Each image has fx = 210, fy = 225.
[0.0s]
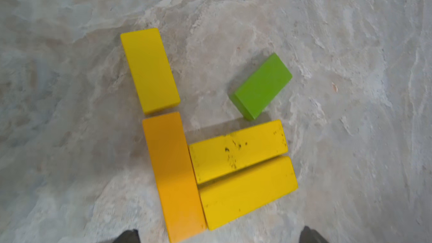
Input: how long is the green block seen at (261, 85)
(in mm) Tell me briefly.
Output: I'd guess 65 mm.
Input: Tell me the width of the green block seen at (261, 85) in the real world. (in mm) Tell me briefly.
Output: 31 mm or so.
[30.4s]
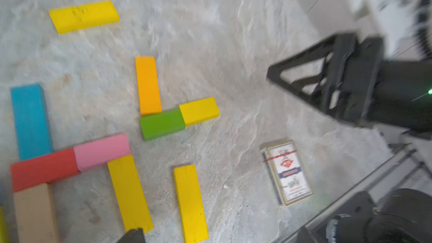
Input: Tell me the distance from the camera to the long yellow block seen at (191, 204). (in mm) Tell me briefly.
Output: Somewhere near 286 mm.
